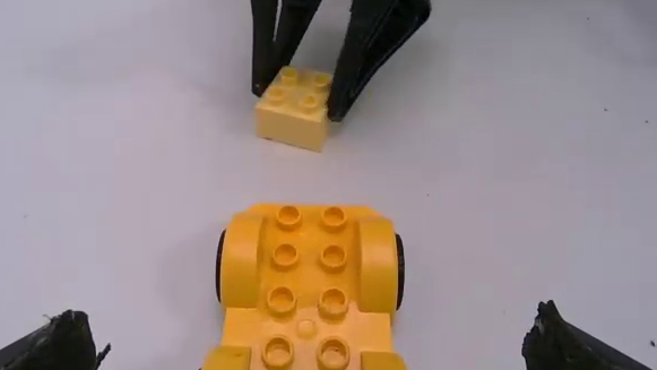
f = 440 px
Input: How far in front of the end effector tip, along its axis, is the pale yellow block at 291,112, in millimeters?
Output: 123
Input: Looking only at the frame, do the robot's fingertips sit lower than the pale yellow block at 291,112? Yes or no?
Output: yes
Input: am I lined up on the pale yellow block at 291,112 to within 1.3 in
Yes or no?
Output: yes
